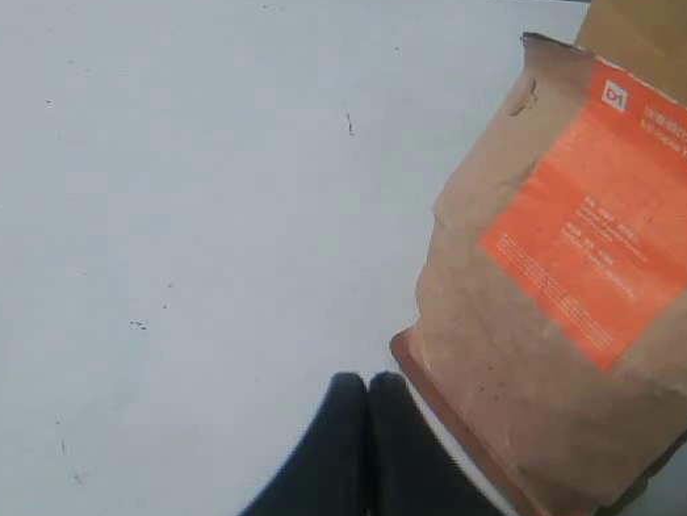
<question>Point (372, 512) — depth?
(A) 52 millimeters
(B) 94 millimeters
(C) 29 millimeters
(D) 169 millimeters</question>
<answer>B</answer>
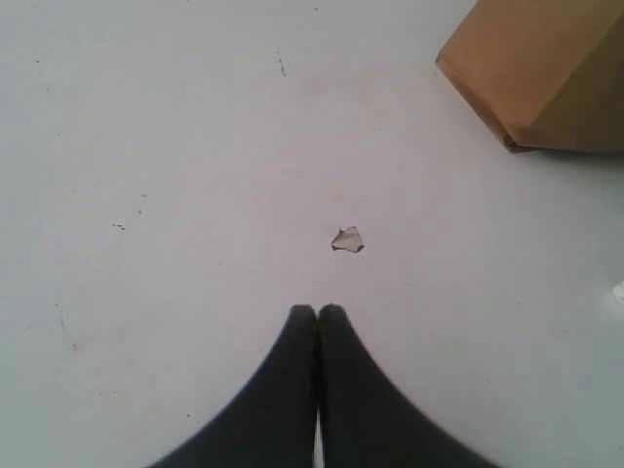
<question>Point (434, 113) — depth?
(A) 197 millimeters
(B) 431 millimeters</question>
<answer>B</answer>
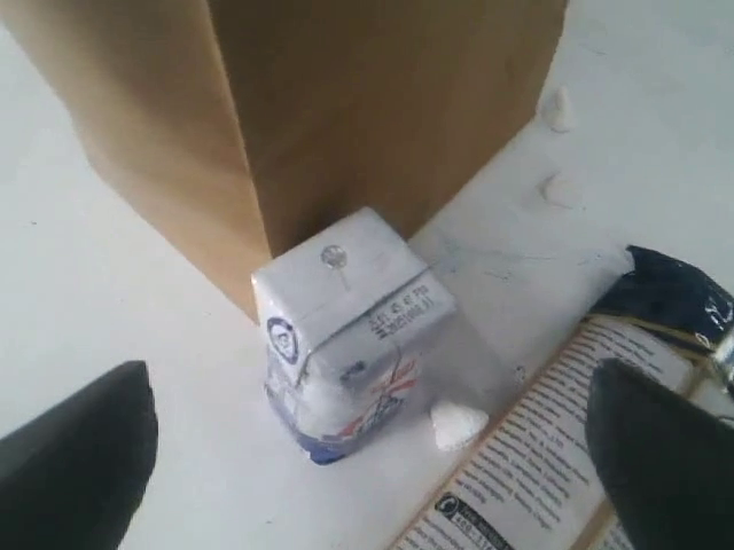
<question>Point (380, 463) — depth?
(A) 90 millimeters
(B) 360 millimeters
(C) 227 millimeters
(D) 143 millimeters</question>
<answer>C</answer>
